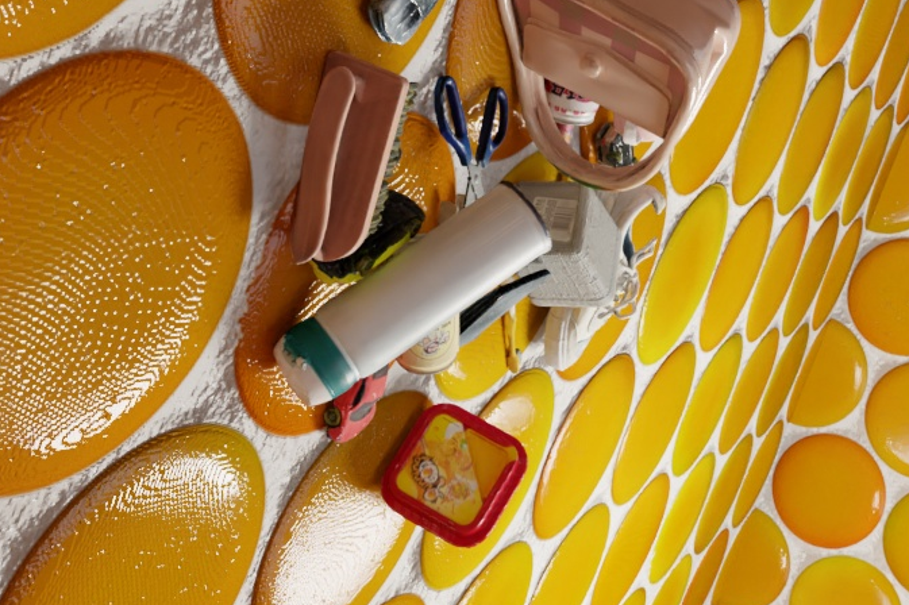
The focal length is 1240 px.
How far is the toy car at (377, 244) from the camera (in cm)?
93.4
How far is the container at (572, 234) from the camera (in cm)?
119.3
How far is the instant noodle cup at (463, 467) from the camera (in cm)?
119.8
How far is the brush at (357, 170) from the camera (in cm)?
85.6
